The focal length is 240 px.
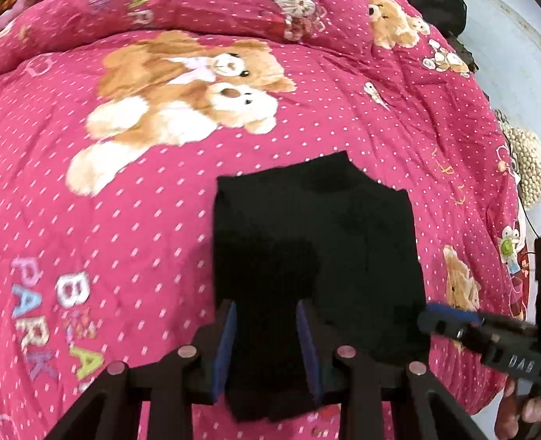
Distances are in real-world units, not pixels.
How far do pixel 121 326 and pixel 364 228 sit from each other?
0.742ft

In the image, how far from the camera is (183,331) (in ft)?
0.519

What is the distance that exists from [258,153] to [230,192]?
5.5cm

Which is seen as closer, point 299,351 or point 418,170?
point 299,351

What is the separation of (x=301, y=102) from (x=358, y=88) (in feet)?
0.449

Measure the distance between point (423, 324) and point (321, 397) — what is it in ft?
0.462

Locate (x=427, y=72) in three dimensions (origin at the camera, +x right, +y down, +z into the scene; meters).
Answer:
(0.279, -0.272, 0.305)

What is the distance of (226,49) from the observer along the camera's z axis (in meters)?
0.269

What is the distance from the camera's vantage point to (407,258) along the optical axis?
0.738 ft

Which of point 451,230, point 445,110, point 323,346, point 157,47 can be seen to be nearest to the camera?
point 323,346

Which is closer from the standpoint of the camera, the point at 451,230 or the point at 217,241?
the point at 217,241

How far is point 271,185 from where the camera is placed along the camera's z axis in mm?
206

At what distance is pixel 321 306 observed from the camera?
18.3 centimetres

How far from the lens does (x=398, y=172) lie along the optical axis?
0.286m

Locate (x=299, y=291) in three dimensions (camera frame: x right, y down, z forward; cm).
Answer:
(2.3, 5.6, 18.2)

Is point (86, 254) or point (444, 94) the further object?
point (444, 94)

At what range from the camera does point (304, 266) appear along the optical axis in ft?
0.625

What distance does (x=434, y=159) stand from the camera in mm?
328

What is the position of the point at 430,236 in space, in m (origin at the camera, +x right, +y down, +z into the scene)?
(0.207, 0.017, 0.264)

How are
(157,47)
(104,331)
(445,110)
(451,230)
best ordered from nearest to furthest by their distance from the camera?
(104,331) → (157,47) → (451,230) → (445,110)

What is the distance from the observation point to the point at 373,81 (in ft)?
1.164

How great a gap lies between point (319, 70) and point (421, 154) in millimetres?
199

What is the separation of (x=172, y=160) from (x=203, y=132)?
42mm
